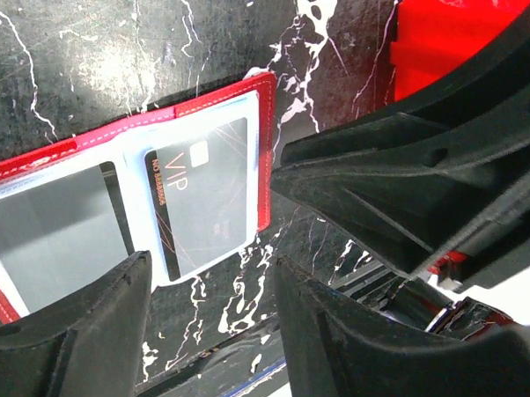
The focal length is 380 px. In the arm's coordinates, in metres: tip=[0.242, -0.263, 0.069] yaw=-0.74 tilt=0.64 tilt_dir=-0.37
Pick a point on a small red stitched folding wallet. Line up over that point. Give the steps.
Small red stitched folding wallet: at (150, 180)
Where the gripper would land: (156, 204)
Offset right in the picture: about -0.002 m
Offset up in the picture: about 0.014 m
Picture right, in the arm's axes = (cos(yaw), sin(yaw)) = (cos(-0.74), sin(-0.74)) = (0.738, -0.674)
Picture up, in the arm's axes = (-sin(yaw), cos(yaw)) = (0.674, 0.738)
Move = offset right * picture right + offset up * picture up = -0.002 * (0.738, -0.674) + 0.014 * (0.674, 0.738) = (0.008, 0.012) m
Target = tip + move = (0.242, -0.263) + (0.008, 0.012) = (0.250, -0.251) m
Length of the move = sqrt(0.008^2 + 0.012^2) = 0.014 m
Lined up before moving (within 0.02 m)? 0.014 < 0.02, so yes
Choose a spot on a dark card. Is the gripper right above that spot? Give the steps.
Dark card: at (196, 169)
Where the gripper would land: (156, 204)
Offset right in the picture: about 0.021 m
Offset up in the picture: about 0.012 m
Picture right, in the arm's axes = (cos(yaw), sin(yaw)) = (cos(-0.74), sin(-0.74)) = (0.738, -0.674)
Picture up, in the arm's axes = (-sin(yaw), cos(yaw)) = (0.674, 0.738)
Move = offset right * picture right + offset up * picture up = 0.021 * (0.738, -0.674) + 0.012 * (0.674, 0.738) = (0.024, -0.005) m
Target = tip + move = (0.242, -0.263) + (0.024, -0.005) = (0.266, -0.268) m
Length of the move = sqrt(0.024^2 + (-0.005)^2) = 0.025 m
Lined up (within 0.02 m)? 0.025 >= 0.02, so no
